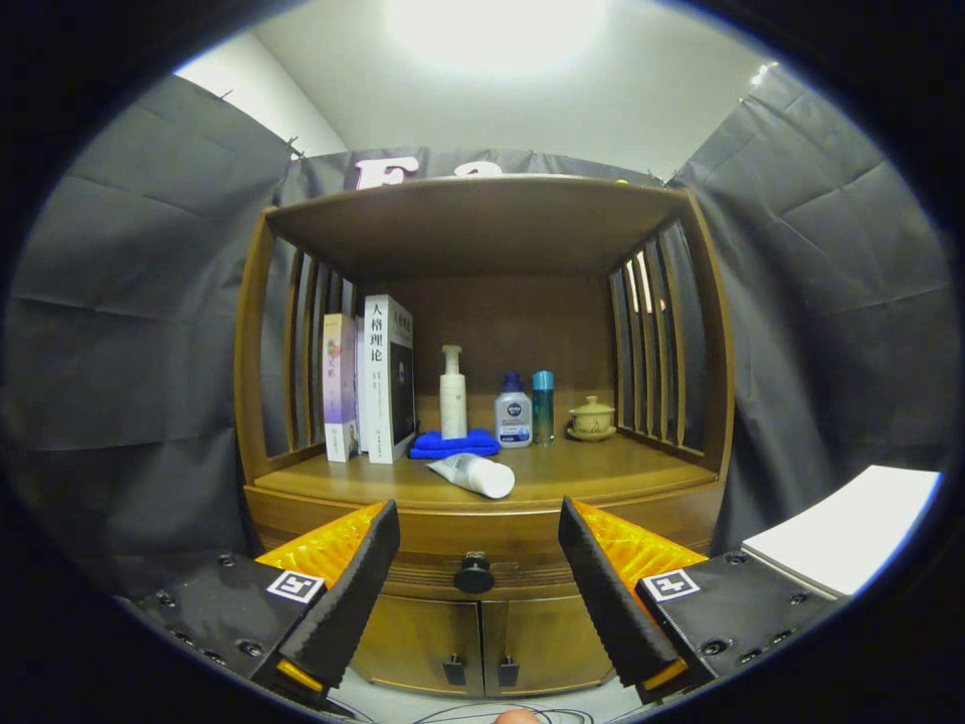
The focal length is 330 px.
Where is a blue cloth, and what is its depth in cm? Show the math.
Position in the image: (430, 448)
Opposite edges: (412, 446), (498, 442)
Apparent span = sqrt((498 - 412)^2 + (446 - 442)^2) = 86 px
Physical span: about 12.9 cm
Depth = focal length * physical span / apparent span = 330 * 12.9 / 86 = 49.5 cm
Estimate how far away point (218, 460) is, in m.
0.625
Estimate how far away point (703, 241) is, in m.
0.304
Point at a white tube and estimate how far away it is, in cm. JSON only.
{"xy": [465, 469], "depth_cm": 32.8}
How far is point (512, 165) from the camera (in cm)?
123.2
